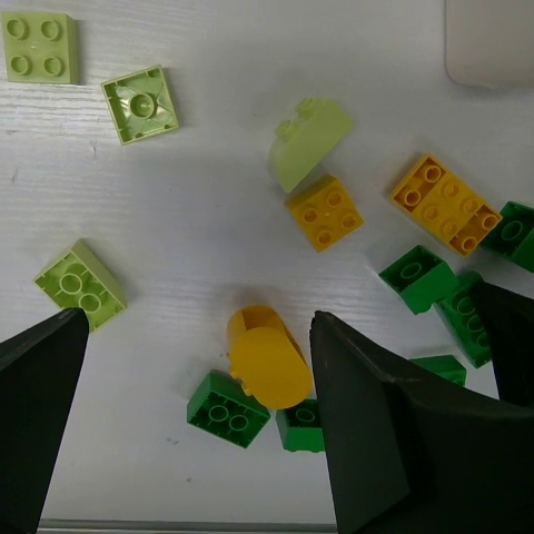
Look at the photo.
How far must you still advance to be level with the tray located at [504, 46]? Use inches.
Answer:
about 4.2 inches
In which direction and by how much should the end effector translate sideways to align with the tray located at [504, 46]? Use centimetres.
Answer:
right by 12.8 centimetres
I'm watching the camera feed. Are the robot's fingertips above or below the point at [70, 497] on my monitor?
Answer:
above
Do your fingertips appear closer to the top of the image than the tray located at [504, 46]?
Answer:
no
